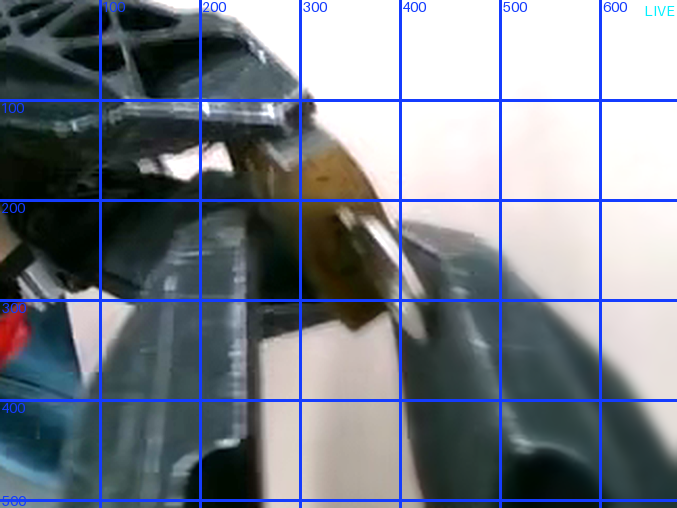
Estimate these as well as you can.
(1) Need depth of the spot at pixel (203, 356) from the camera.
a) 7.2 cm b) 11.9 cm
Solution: a) 7.2 cm
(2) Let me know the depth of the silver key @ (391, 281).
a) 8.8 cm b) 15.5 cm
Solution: a) 8.8 cm
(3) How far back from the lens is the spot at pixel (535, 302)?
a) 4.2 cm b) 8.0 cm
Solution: b) 8.0 cm
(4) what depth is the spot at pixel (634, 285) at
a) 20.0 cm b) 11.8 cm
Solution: a) 20.0 cm
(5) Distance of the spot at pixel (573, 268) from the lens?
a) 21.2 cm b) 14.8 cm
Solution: a) 21.2 cm
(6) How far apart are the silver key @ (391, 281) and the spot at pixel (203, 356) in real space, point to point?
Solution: 2.4 cm
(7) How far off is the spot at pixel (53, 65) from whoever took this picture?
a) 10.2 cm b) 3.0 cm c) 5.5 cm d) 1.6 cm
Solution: a) 10.2 cm
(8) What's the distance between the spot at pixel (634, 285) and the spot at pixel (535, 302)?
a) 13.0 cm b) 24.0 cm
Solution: a) 13.0 cm
